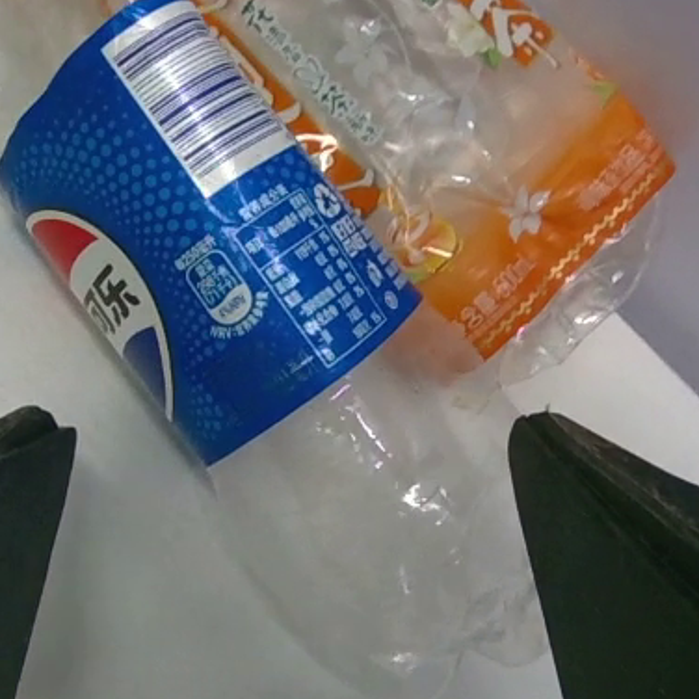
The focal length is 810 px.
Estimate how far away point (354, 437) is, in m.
0.204
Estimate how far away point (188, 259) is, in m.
0.144
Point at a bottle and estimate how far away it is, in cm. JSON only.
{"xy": [246, 294], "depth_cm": 14.3}
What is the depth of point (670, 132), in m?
0.200
